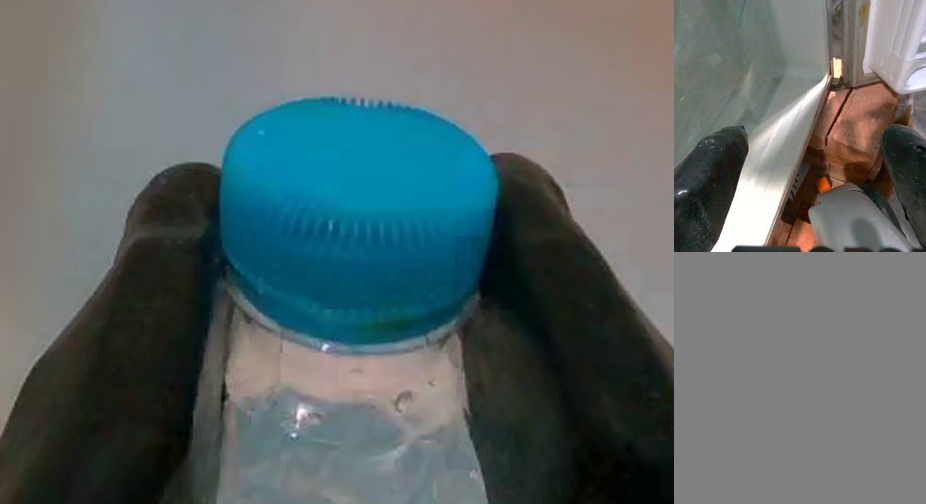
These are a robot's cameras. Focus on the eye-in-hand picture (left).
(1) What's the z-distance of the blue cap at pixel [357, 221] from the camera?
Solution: 7 centimeters
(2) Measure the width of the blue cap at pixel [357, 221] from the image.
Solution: 3 centimeters
